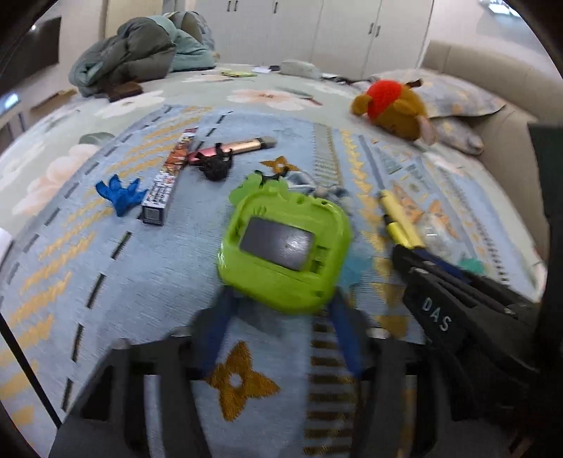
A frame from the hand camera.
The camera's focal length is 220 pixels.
Query: Point (163, 96) and point (209, 196): which is further from the camera?
Result: Point (163, 96) is further.
Query: Point (207, 279) and point (246, 359): which is further from the camera?
Result: Point (207, 279) is further.
Query: Point (413, 323) and point (286, 289): which is further from the camera?
Result: Point (413, 323) is further.
Query: Let me know the depth of point (136, 97).
Result: Its depth is about 39.2cm.
Query: How much is the distance from point (413, 323) to point (163, 96)?
Result: Straight line: 60.8cm.
